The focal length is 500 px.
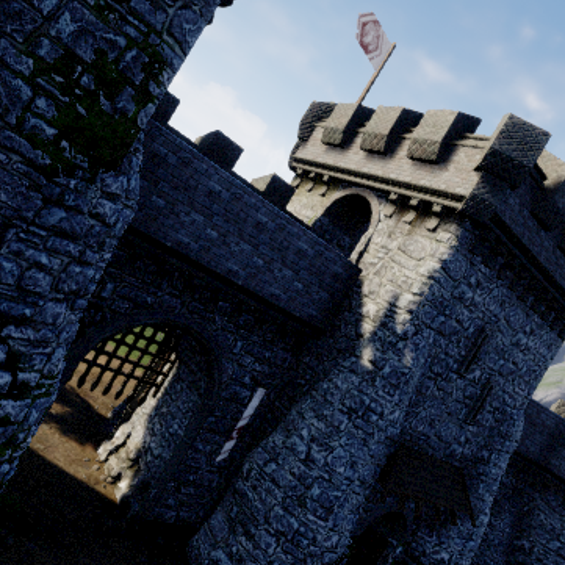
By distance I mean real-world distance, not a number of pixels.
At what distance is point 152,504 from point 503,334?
13.8 m

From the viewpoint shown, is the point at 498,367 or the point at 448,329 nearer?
the point at 448,329

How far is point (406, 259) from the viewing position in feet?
55.2

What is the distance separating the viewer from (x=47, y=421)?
1975 centimetres

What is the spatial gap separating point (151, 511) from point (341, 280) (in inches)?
392

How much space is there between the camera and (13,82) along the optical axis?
811 cm

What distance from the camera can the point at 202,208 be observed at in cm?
1380

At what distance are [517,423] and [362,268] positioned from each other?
990 cm

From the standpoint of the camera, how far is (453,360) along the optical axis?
17.8 meters

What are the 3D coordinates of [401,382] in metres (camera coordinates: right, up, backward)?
(3.66, -3.06, -15.81)

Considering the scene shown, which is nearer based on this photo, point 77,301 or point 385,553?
point 77,301

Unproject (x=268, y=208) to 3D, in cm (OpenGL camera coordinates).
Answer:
(-44, 224, -1495)

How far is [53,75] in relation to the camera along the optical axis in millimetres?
8396

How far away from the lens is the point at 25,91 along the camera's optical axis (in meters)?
8.25

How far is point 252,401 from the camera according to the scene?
652 inches

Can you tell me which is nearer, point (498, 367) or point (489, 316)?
point (489, 316)

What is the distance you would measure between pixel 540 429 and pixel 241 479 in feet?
54.1

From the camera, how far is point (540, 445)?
25.7m

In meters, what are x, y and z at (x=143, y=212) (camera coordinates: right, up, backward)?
(-3.66, 1.86, -12.92)

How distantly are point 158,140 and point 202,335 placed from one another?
6106mm

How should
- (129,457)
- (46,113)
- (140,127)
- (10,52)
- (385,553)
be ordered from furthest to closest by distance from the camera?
(385,553) > (129,457) > (140,127) > (46,113) > (10,52)

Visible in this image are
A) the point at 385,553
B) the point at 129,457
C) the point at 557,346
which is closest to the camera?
the point at 129,457

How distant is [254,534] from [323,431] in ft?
12.1
